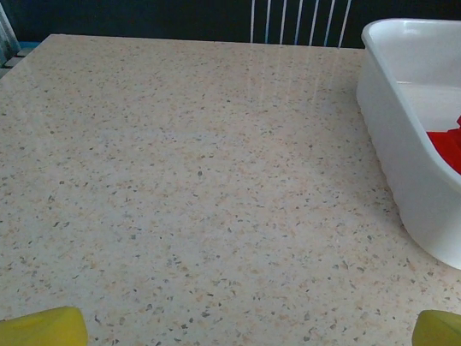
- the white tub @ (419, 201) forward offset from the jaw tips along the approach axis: 105 mm
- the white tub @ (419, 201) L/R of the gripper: right
